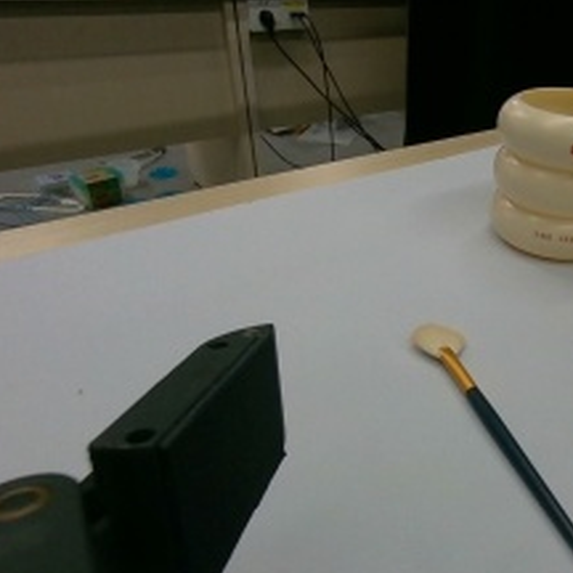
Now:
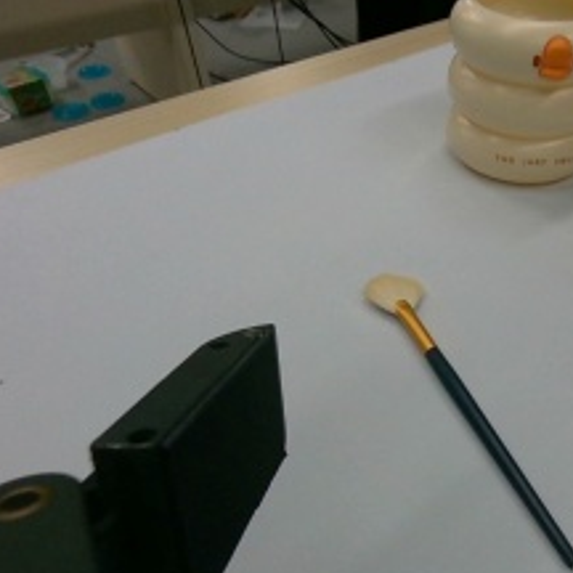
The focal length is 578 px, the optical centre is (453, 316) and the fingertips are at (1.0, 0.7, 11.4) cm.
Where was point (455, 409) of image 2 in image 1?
[493, 441]
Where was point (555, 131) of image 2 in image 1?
out of view
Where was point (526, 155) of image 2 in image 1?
[563, 233]
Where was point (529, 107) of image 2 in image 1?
[566, 190]
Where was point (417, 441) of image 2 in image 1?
[455, 467]
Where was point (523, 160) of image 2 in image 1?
[560, 237]
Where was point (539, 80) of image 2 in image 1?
out of view
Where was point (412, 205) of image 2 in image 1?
[456, 272]
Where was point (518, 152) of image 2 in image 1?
[556, 230]
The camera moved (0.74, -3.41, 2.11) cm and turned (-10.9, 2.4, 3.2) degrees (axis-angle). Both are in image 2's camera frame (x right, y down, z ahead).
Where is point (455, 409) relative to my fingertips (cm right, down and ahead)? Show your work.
In image 1: (493, 441)
Lens distortion: small
With the camera's turn undone = (493, 441) rotated by (10.9, -2.4, -3.2) degrees = (472, 327)
Shift in y = 327 - 409 = -82 px
Pixels from centre = 327 - 316 = 11 px
Depth = (focal length × move down - pixels from centre × move ahead) / shift = (578 × (-3.41) - 11 × 2.11) / (-82) = (-1970.98 - 23.21) / (-82) = -1994.19 / (-82) = 24.3 cm
Right of the camera = (x - centre x) × depth / focal length = (455 - 453) × 24.3 / 578 = 0.1 cm
Down from the camera = (y - centre y) × depth / focal length = (409 - 316) × 24.3 / 578 = 3.9 cm
Offset = (right, down, depth) - fingertips = (0.1, 3.9, 24.3) - (1.0, 0.7, 11.4) = (-0.9, 3.2, 12.9) cm
Between the fingers? no
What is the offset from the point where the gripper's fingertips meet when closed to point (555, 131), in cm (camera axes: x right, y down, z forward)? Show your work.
In image 1: out of view, so can't triangulate
Depth ≈ 34.5 cm
Right of the camera = (x - centre x) × depth / focal length = (555 - 453) × 34.5 / 578 = 6.1 cm
Down from the camera = (y - centre y) × depth / focal length = (131 - 316) × 34.5 / 578 = -11.0 cm
Offset = (right, down, depth) - fingertips = (6.1, -11.0, 34.5) - (1.0, 0.7, 11.4) = (5.1, -11.7, 23.1) cm
Between the fingers? no
